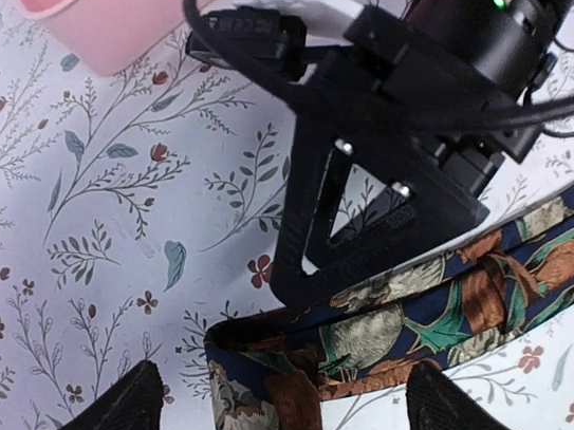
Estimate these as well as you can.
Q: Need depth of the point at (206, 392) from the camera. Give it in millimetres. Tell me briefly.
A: About 178 millimetres.
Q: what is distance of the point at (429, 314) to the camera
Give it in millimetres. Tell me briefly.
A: It's about 168 millimetres away.
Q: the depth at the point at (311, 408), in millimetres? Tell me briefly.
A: Its depth is about 125 millimetres.
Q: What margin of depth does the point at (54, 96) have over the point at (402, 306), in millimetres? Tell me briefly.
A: 47 millimetres.
